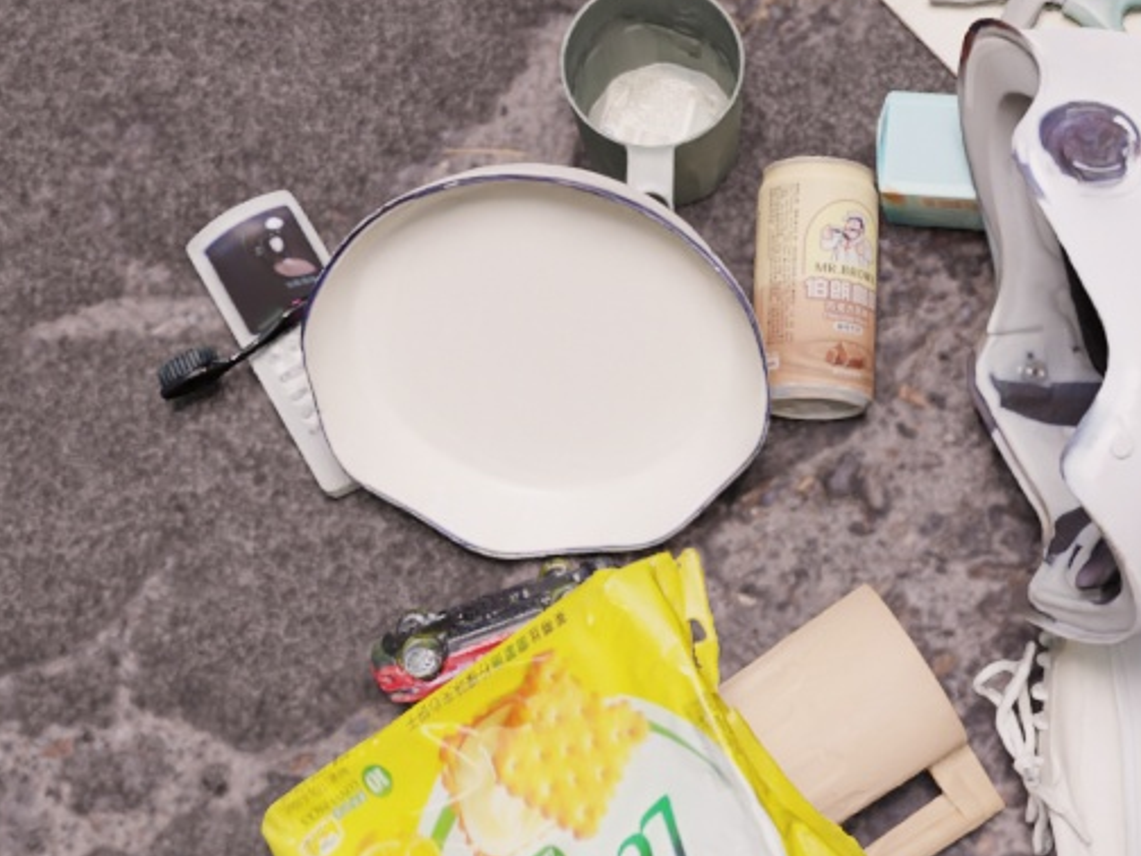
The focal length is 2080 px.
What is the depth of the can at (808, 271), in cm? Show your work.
Opposite edges: (819, 156), (811, 420)
True size ≈ 12.5 cm
Size in the image = √((819 - 811)² + (420 - 156)²) = 264 px
Distance = focal length × true size / size in the image = 2080 × 12.5 / 264 = 98.5 cm
